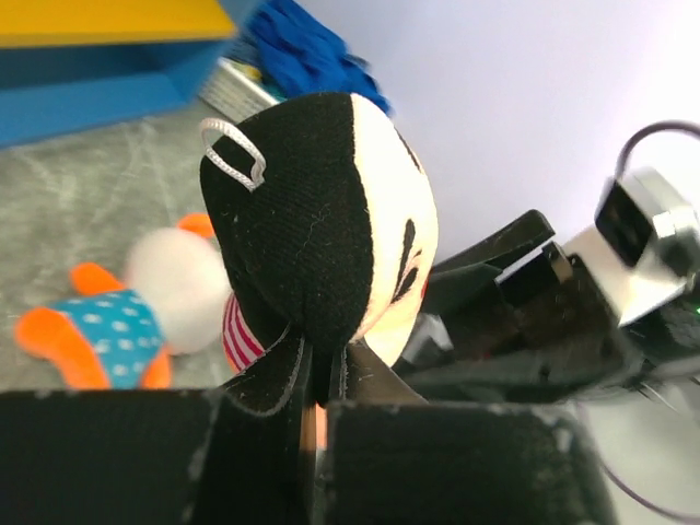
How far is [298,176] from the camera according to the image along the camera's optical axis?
0.117m

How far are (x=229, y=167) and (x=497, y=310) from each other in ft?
0.710

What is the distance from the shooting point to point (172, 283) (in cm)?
36.9

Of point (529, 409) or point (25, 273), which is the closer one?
point (529, 409)

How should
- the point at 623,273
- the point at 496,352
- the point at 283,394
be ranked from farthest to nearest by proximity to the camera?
the point at 496,352 > the point at 623,273 > the point at 283,394

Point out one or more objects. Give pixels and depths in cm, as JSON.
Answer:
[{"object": "blue-dotted orange-limbed toy", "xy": [104, 342], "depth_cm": 30.8}]

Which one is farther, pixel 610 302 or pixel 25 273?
pixel 25 273

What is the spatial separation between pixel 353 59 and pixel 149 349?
1.887 feet

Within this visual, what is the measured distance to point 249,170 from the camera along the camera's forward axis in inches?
4.71

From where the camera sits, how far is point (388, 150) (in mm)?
125

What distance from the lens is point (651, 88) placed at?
59.9cm

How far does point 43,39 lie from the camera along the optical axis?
12.37 inches

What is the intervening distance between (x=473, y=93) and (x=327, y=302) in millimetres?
707

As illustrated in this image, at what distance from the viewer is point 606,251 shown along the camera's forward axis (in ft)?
0.826

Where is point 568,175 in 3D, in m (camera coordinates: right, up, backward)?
(0.359, 0.147, -0.695)

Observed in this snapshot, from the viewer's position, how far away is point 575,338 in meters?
0.225

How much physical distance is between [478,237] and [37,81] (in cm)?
69.3

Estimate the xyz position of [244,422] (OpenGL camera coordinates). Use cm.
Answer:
(-1.0, -1.6, -4.3)
